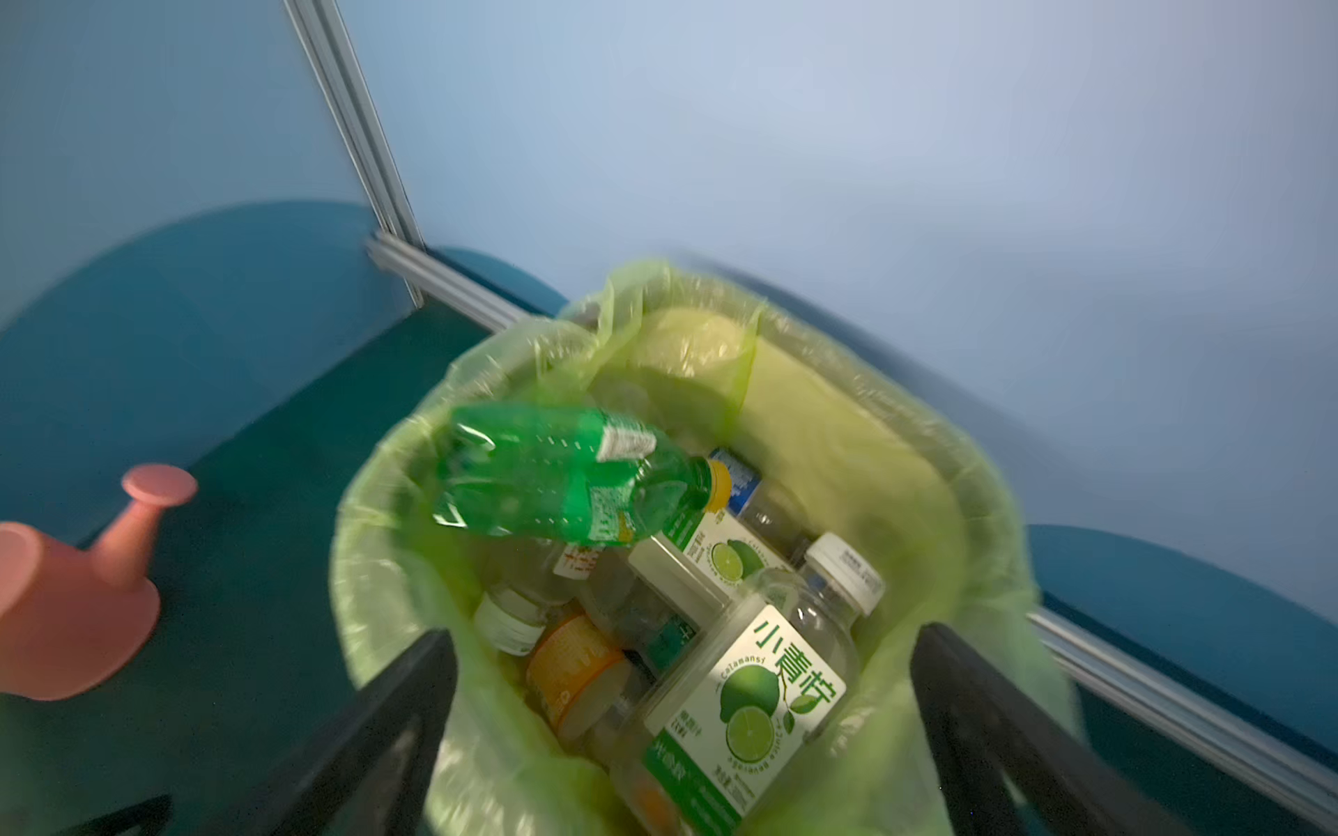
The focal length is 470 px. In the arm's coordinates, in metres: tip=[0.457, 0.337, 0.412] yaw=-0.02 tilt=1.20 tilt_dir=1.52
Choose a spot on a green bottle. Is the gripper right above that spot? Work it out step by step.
Green bottle: pixel (568, 474)
Going straight down, the gripper lands at: (646, 756)
Gap right in the image ≈ -0.043 m
Gap up in the image ≈ 0.100 m
Image right, in the arm's axes = (cos(yaw), sin(yaw)) = (cos(-0.02), sin(-0.02)) = (1.000, -0.020)
Image up, in the arm's axes = (-sin(yaw), cos(yaw)) = (0.020, 1.000)
Move = gap right · image right + gap up · image up = -0.043 · (1.000, -0.020) + 0.100 · (0.020, 1.000) = (-0.041, 0.101) m
Goal = tip + move = (0.457, 0.337) + (-0.041, 0.101) = (0.416, 0.438) m
Distance to move = √((-0.041)² + 0.101²) = 0.109 m
Lined up (within 0.02 m)? 0.109 ≥ 0.02, so no
